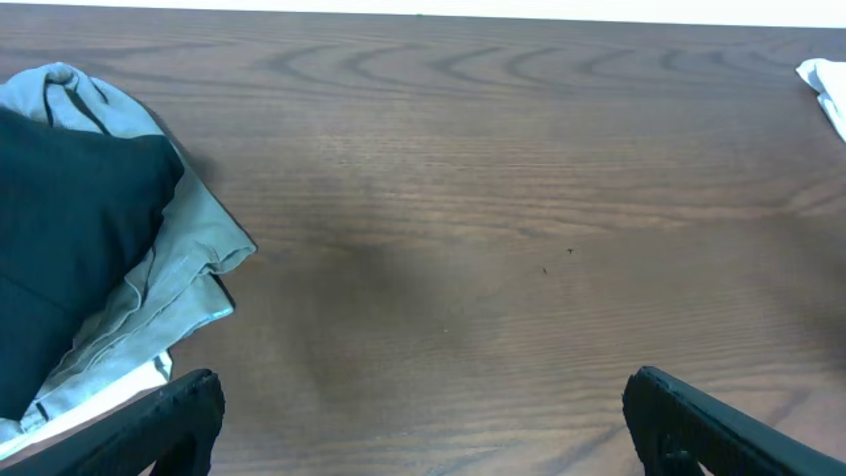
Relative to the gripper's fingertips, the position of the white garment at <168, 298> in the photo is higher.
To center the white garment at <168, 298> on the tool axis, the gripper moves 20 centimetres to the left and 11 centimetres down.
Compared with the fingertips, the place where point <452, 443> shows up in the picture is lower.
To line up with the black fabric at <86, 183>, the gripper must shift left.
